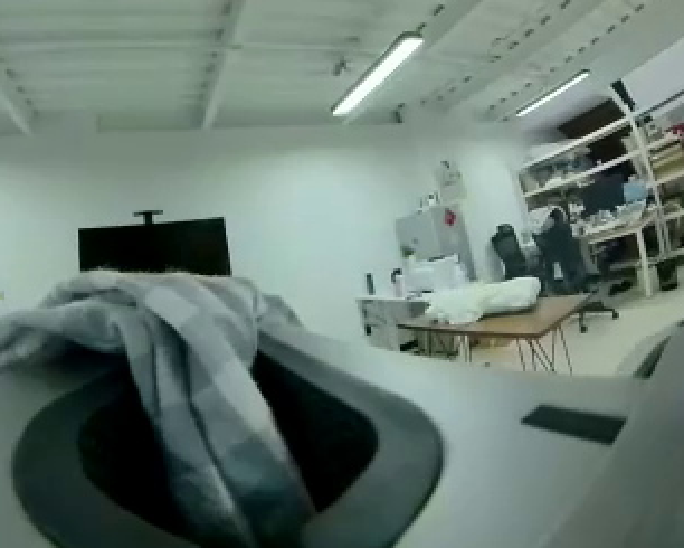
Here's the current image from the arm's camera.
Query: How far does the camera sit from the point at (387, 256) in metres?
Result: 4.07 m
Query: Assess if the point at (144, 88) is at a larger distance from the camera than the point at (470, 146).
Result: No
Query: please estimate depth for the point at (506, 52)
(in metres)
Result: 3.43 m
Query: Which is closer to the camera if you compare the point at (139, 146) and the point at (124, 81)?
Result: The point at (124, 81)
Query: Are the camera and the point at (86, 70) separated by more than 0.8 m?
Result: Yes
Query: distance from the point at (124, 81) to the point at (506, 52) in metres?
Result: 4.18 m
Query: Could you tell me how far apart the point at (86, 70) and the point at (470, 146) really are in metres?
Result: 5.03 m
